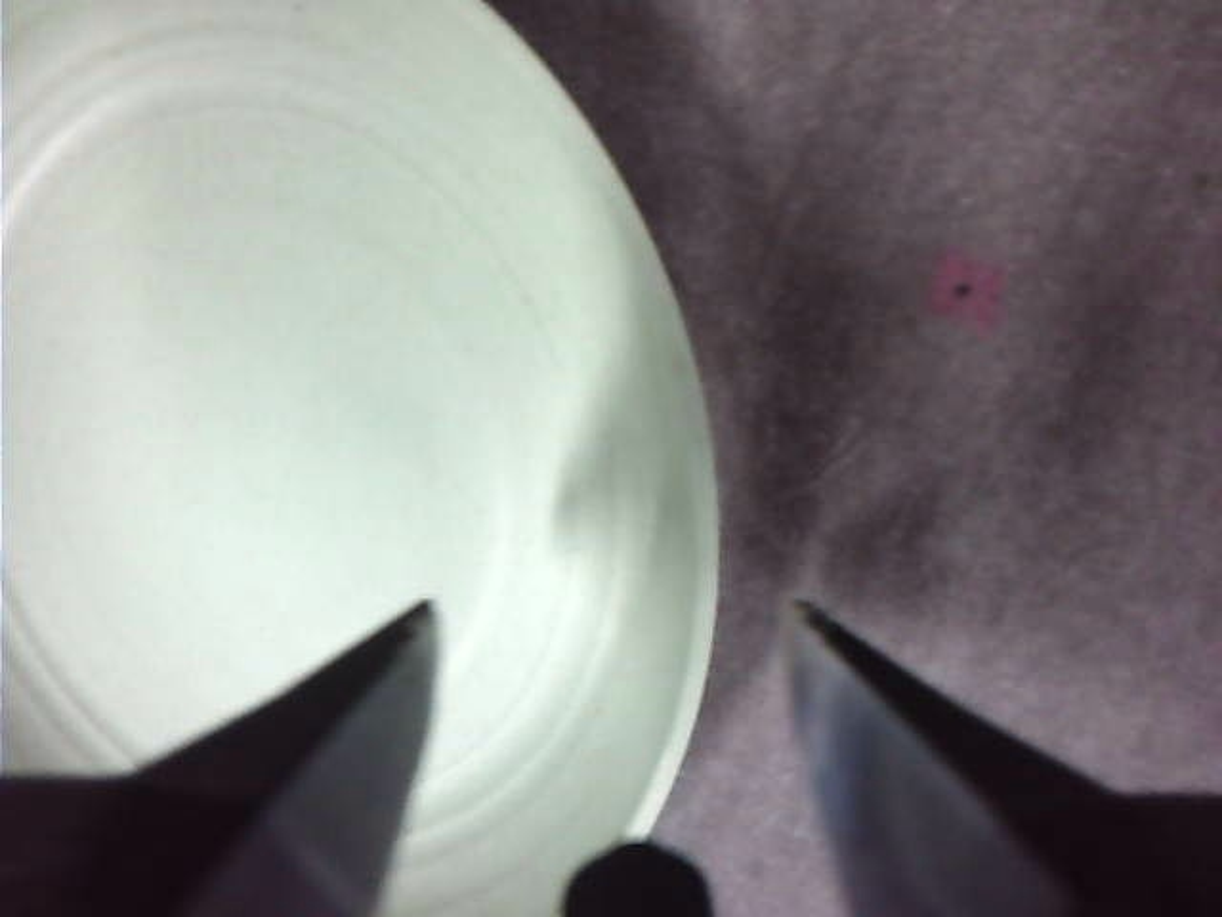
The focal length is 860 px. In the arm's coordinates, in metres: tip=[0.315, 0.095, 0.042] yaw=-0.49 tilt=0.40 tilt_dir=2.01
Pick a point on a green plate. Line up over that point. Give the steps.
Green plate: pixel (287, 383)
Spot straight below the gripper: (688, 600)
Offset right in the picture ~ -0.081 m
Offset up in the picture ~ 0.036 m
Picture right, in the arm's axes = (cos(yaw), sin(yaw)) = (cos(-0.49), sin(-0.49)) = (0.882, -0.471)
Picture up, in the arm's axes = (-sin(yaw), cos(yaw)) = (0.471, 0.882)
Move = offset right * picture right + offset up * picture up = -0.081 * (0.882, -0.471) + 0.036 * (0.471, 0.882) = (-0.054, 0.070) m
Goal = tip + move = (0.315, 0.095) + (-0.054, 0.070) = (0.261, 0.165) m
Length of the move = sqrt((-0.054)**2 + 0.070**2) = 0.088 m
Lined up before moving (within 0.02 m)? 0.088 >= 0.02, so no
